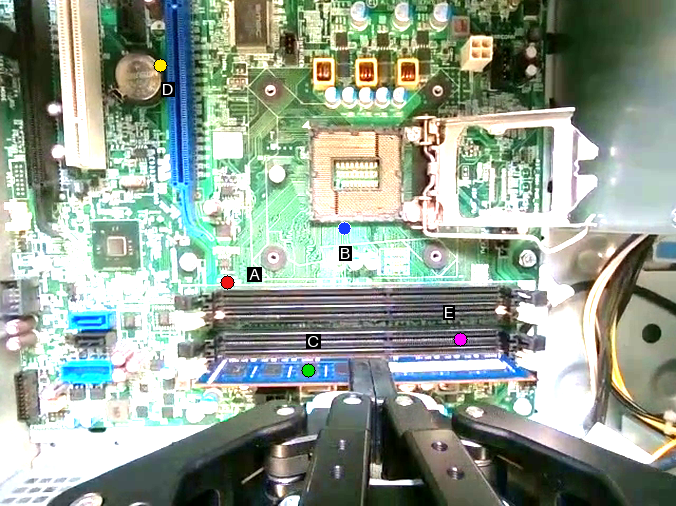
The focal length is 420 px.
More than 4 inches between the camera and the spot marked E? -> Yes
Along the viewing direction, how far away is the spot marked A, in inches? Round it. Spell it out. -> Eight inches
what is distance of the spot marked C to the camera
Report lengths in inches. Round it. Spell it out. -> Seven inches
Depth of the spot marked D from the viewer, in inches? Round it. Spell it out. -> Seven inches
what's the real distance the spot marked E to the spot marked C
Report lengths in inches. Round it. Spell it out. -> Three inches
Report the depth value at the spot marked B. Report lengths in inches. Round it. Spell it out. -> Eight inches
